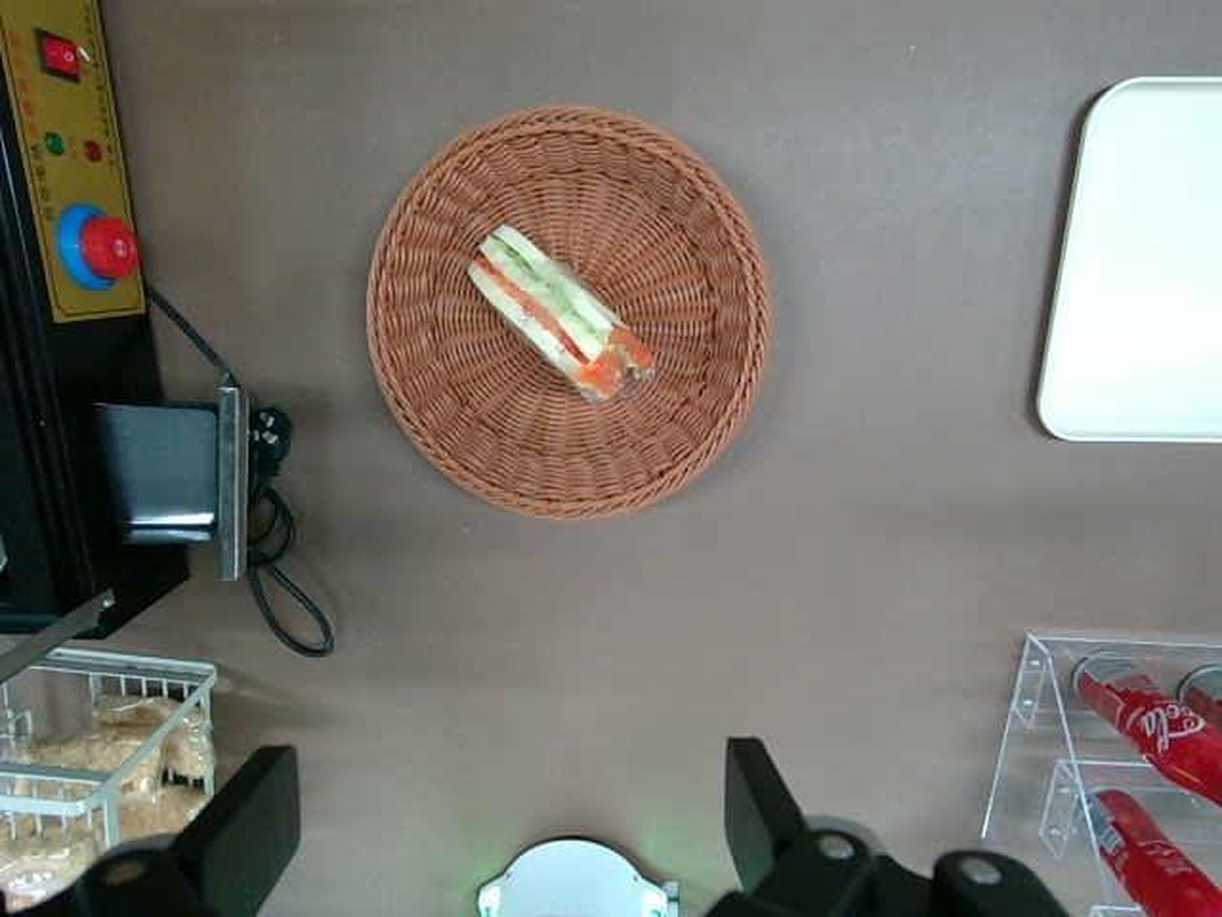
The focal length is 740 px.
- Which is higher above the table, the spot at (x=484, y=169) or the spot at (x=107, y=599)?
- the spot at (x=107, y=599)
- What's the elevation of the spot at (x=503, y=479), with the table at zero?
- roughly 4.5 cm
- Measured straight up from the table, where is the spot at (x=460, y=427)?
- roughly 3.2 cm
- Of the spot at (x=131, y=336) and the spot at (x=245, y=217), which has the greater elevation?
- the spot at (x=131, y=336)
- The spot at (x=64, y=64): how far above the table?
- roughly 7.1 cm
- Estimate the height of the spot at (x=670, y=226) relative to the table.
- roughly 1.8 cm
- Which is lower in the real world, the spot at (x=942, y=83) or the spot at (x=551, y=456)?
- the spot at (x=942, y=83)
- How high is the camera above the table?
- roughly 59.9 cm
